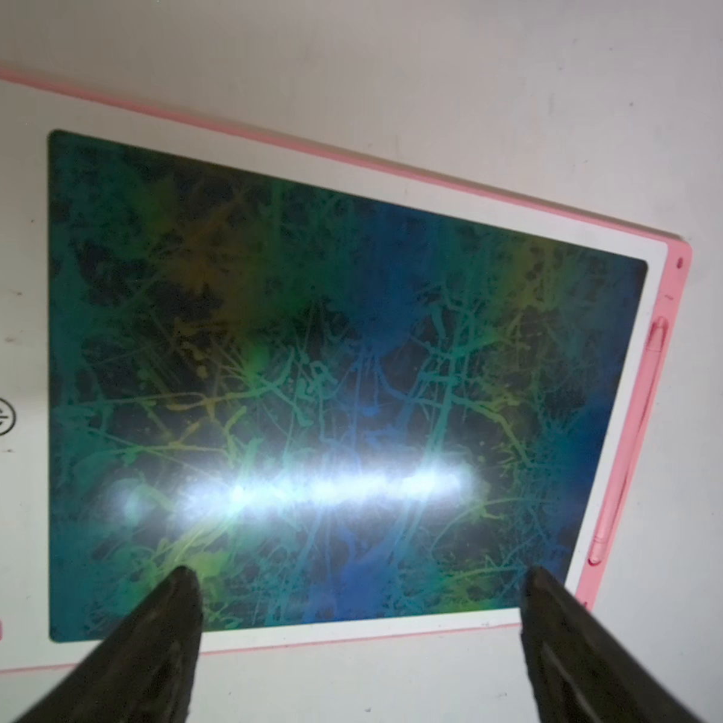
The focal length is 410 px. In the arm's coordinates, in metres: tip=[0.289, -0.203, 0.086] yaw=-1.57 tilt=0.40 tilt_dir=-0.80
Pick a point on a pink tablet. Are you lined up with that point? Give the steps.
Pink tablet: pixel (335, 374)
Spot straight below the gripper: (307, 457)
Gap right in the image ~ 0.011 m
Gap up in the image ~ 0.032 m
Image right, in the arm's axes = (cos(yaw), sin(yaw)) = (cos(-1.57), sin(-1.57)) = (0.001, -1.000)
Image up, in the arm's axes = (-sin(yaw), cos(yaw)) = (1.000, 0.001)
Move = gap right * image right + gap up * image up = 0.011 * (0.001, -1.000) + 0.032 * (1.000, 0.001) = (0.032, -0.011) m
New position = tip + move = (0.289, -0.203) + (0.032, -0.011) = (0.321, -0.214) m
Length of the move = sqrt(0.032**2 + (-0.011)**2) = 0.034 m
Lined up (within 0.02 m)? 0.034 >= 0.02, so no
